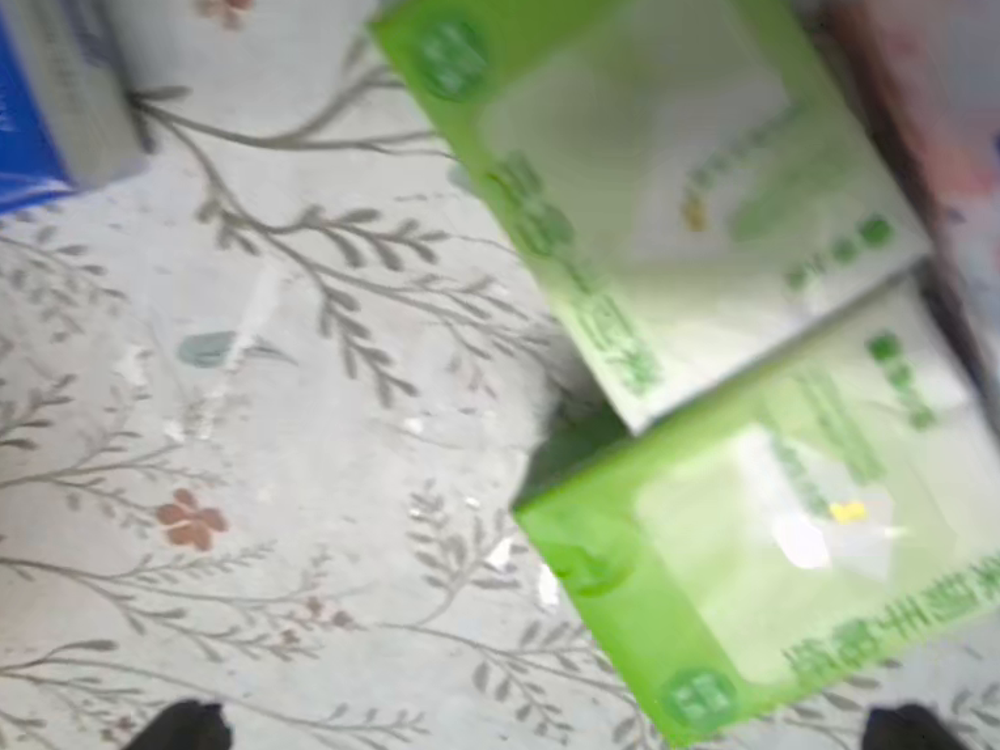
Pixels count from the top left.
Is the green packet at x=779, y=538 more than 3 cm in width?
Yes
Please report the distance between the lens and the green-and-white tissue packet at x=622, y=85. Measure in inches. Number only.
5.1
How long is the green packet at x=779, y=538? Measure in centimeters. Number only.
7.3
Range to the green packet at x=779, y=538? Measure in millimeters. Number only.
144
